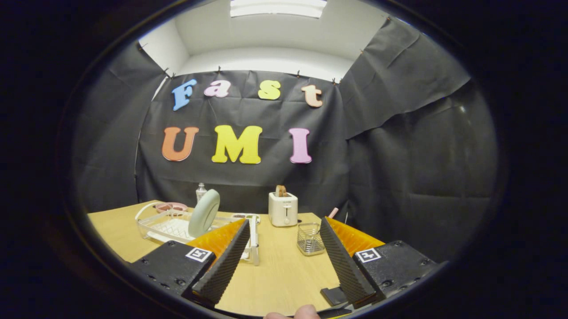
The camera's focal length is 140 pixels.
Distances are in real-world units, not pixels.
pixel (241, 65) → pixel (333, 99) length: 41.4 inches.
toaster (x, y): (283, 208)
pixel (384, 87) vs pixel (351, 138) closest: Pixel (384, 87).
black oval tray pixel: Not in view.
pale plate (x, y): (204, 213)
